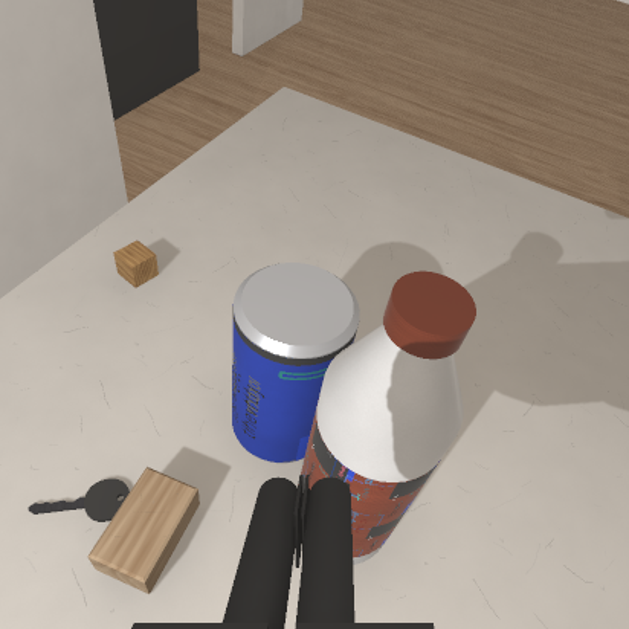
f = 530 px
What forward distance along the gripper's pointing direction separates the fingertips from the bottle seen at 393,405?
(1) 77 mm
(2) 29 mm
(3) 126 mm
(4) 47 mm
1

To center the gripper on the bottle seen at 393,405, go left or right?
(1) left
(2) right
2

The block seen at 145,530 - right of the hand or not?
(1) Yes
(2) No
2

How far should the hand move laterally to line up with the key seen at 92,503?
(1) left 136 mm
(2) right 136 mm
1

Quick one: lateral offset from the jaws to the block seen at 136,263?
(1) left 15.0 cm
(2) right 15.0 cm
1

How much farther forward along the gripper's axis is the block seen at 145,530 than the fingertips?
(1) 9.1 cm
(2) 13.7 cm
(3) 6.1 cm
2

